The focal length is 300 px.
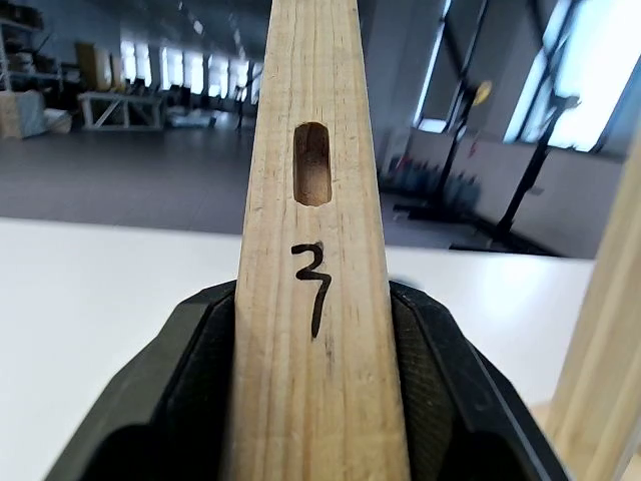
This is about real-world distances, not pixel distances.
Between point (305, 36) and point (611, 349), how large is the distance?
19.3 centimetres

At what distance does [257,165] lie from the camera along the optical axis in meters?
0.10

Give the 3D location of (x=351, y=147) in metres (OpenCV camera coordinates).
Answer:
(0.010, -0.038, 0.100)

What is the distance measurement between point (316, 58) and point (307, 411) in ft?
0.40

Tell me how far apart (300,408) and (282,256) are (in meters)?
0.04

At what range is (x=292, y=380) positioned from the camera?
2.80 inches

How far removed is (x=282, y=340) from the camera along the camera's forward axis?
0.243 feet

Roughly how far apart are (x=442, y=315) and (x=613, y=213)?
11.5cm

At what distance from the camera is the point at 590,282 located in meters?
0.14

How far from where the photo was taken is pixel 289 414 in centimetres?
6.8

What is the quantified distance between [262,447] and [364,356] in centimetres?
3.0

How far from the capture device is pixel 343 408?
0.225 feet

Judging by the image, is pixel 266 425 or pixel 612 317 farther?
pixel 612 317

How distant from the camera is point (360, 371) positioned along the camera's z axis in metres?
0.07

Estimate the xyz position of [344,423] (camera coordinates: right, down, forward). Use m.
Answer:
(0.005, 0.035, 0.067)

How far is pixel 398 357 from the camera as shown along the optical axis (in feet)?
0.25

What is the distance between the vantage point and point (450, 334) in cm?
6.5

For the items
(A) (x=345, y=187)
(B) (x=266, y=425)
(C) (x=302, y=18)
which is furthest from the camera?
(C) (x=302, y=18)

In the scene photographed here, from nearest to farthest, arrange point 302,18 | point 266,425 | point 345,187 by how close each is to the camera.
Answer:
point 266,425 → point 345,187 → point 302,18

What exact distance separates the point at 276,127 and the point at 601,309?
162 millimetres

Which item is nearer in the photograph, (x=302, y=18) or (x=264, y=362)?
(x=264, y=362)

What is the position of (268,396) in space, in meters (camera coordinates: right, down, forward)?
(-0.012, 0.031, 0.070)
